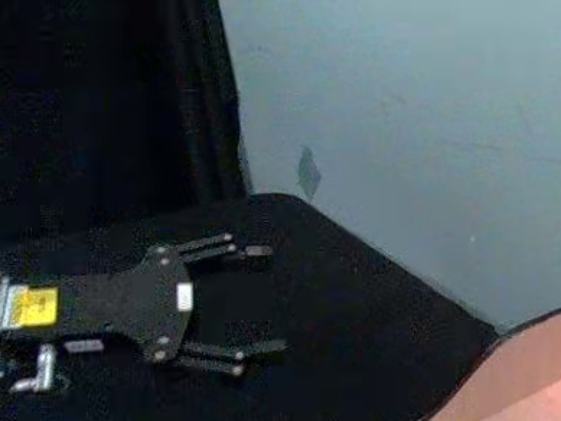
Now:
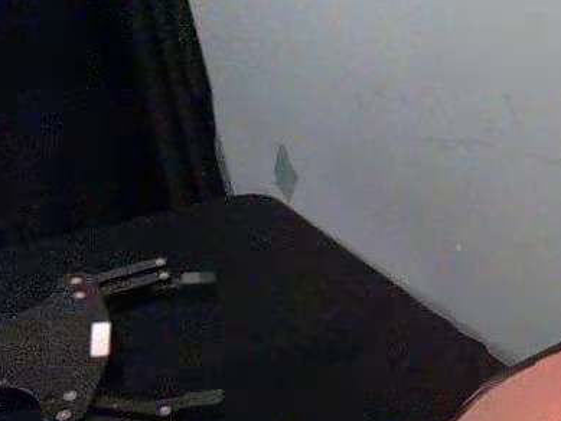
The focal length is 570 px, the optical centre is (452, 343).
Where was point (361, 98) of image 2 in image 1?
[384, 105]
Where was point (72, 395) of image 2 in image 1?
[165, 340]
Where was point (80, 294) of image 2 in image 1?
[164, 261]
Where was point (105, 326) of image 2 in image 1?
[188, 287]
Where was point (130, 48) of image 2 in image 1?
[165, 57]
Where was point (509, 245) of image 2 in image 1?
[518, 235]
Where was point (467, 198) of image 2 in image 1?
[481, 194]
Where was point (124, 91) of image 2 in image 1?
[158, 96]
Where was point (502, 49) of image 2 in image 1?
[515, 65]
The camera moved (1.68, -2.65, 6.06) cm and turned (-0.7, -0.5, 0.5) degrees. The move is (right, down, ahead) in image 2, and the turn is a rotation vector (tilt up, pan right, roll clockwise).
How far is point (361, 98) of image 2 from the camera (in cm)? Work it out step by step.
Match in image 1: (384, 105)
Lens distortion: small
Without the rotation = (384, 105) rotated by (0.7, 0.5, -0.5) degrees = (387, 98)
Disparity in x = 387 - 361 = 26 px
Pixels from centre = 387 - 452 = -65 px
Depth = (focal length * move right - pixels from centre * move ahead) / disparity = (570 * 1.68 - (-65) * 6.06) / 26 = (957.6 - (-393.9)) / 26 = 1351.5 / 26 = 52.0 cm
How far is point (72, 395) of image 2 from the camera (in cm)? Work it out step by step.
Match in image 1: (165, 340)
Lens distortion: small
Without the rotation = (165, 340) rotated by (0.7, 0.5, -0.5) degrees = (171, 336)
Disparity in x = 171 - 72 = 99 px
Pixels from centre = 171 - 452 = -281 px
Depth = (focal length * move right - pixels from centre * move ahead) / disparity = (570 * 1.68 - (-281) * 6.06) / 99 = (957.6 - (-1702.86)) / 99 = 2660.46 / 99 = 26.9 cm
